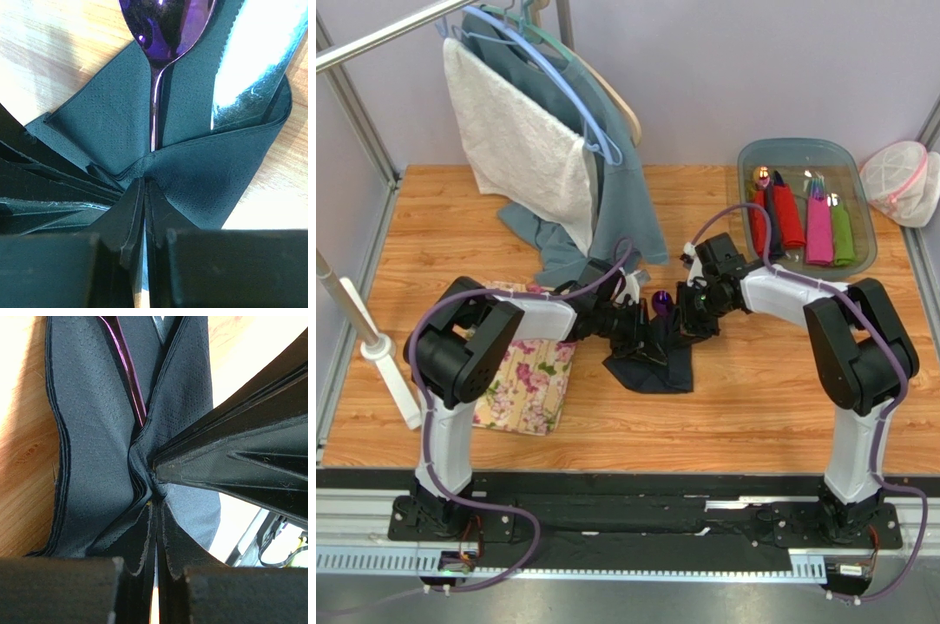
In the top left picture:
Along the viewing direction, how far away is the purple spoon at 168,26, in cm? A rough figure will do.
=> about 10 centimetres
How far away from the fingertips is the silver knife at 261,57, in cm? A rough figure will do.
=> about 9 centimetres
With a tolerance of 3 centimetres, is the gripper pointed at the purple spoon at 168,26? (yes/no)
=> no
